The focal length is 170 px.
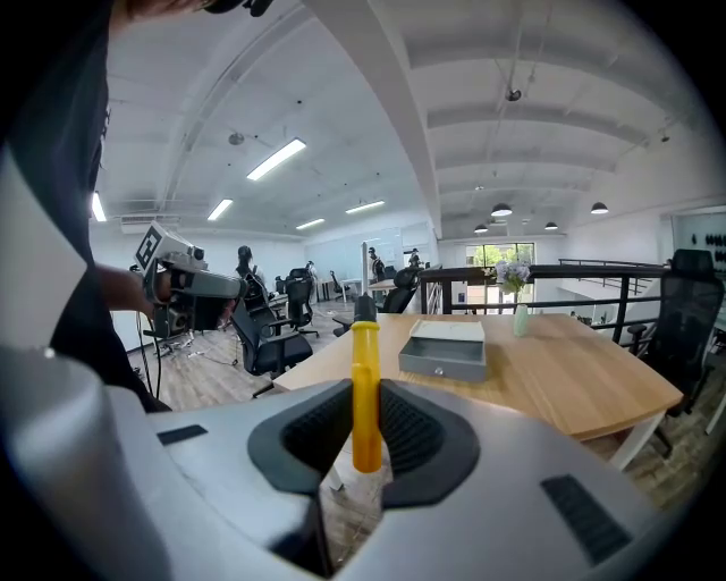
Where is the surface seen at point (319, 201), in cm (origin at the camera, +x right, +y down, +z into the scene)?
(-151.6, -309.3, 518.5)

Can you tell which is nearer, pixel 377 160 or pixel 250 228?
pixel 377 160

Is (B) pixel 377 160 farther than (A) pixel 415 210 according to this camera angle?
No

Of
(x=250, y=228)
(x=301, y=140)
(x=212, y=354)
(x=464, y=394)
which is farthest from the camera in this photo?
(x=250, y=228)

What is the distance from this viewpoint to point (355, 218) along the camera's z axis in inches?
236.99

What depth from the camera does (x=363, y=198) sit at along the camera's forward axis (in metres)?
5.194

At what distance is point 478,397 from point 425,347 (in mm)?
255

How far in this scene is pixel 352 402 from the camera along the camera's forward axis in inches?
3.85

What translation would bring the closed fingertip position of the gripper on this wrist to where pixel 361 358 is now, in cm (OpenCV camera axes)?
(0.5, -1.1, 0.1)

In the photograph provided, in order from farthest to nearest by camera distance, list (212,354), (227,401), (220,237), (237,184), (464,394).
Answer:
(220,237) → (237,184) → (212,354) → (227,401) → (464,394)

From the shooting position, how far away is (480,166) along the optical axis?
10.276ft

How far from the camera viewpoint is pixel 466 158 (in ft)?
9.743

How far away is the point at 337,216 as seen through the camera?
20.006ft

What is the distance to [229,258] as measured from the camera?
434.0 cm

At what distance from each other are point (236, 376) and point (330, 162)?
4525 millimetres

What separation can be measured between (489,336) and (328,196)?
5.728 meters

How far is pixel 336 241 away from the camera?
20.454 ft

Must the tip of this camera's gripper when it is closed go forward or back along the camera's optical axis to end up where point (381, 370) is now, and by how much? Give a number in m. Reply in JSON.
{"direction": "forward", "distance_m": 0.399}

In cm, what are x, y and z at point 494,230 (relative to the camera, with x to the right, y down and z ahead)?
(493.0, -242.5, 541.3)

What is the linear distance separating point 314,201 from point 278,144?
2786 mm

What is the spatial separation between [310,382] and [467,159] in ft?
16.200

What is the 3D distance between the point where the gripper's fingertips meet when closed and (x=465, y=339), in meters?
0.510

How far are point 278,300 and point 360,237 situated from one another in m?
4.142

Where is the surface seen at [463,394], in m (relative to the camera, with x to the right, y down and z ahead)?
(0.240, 0.244, 0.348)

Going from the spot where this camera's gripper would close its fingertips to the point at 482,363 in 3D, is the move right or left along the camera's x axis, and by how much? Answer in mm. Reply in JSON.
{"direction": "right", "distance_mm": 307}

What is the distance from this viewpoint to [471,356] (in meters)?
0.480

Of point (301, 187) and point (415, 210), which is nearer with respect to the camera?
point (301, 187)
